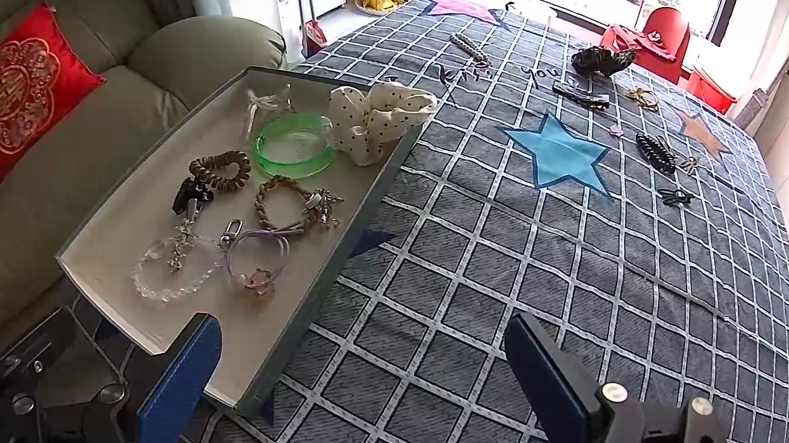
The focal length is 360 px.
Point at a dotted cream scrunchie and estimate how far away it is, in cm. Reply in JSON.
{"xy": [378, 123], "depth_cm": 26.9}
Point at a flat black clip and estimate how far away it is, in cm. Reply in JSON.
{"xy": [581, 93], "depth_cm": 38.8}
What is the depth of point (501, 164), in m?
0.312
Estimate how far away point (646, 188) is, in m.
0.291
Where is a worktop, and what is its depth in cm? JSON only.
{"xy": [489, 287], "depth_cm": 23.8}
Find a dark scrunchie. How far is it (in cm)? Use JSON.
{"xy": [601, 59], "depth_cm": 40.1}
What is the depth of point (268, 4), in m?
1.118
